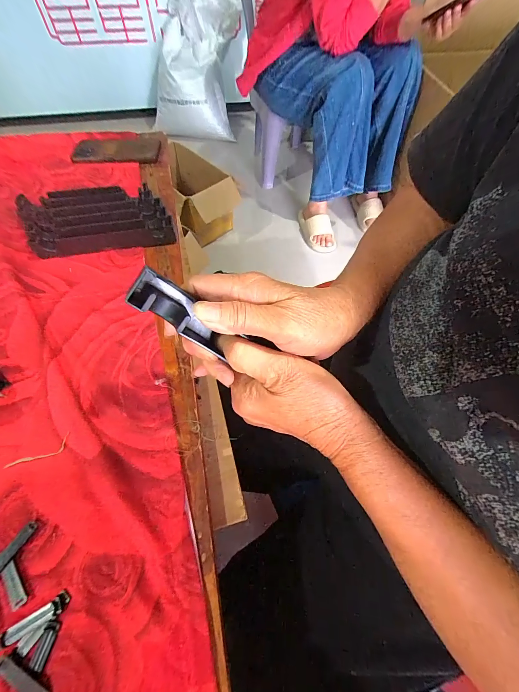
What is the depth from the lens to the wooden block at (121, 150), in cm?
57.7
